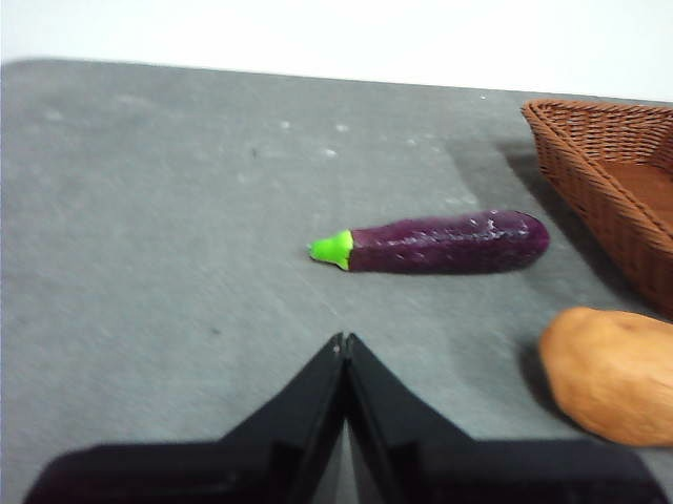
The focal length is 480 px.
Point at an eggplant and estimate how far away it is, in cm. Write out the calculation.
Location: (448, 243)
Edge pixels: (310, 257), (549, 237)
Apparent size = √((549 - 310)² + (257 - 237)²) = 240 px
True size ≈ 17.2 cm
Depth = focal length × true size / apparent size = 480 × 17.2 / 240 = 34.4 cm
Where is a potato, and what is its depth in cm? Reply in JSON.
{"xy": [612, 373], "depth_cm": 21.9}
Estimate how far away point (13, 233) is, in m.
0.329
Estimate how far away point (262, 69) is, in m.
0.698
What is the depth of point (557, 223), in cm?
42.5
